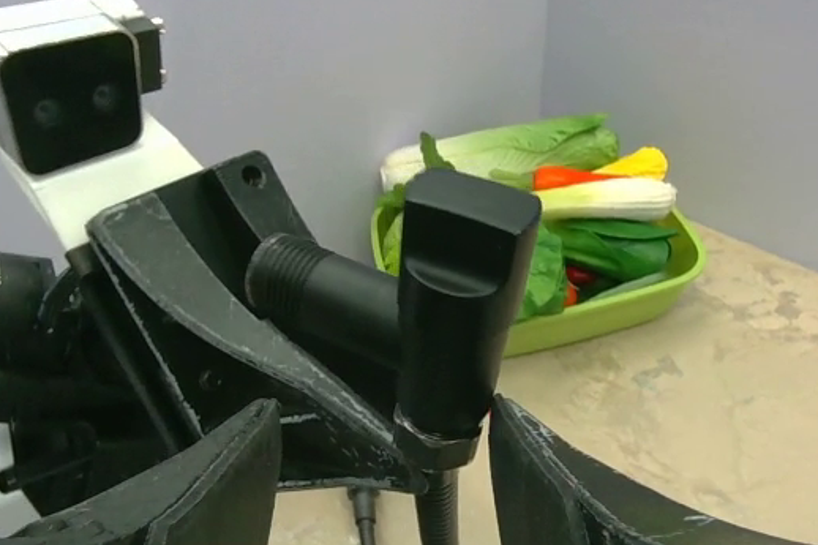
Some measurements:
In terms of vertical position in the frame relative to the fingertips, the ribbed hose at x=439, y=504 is further down.
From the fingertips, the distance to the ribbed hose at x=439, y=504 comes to 4 centimeters.
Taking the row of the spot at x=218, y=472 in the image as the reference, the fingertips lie above it.
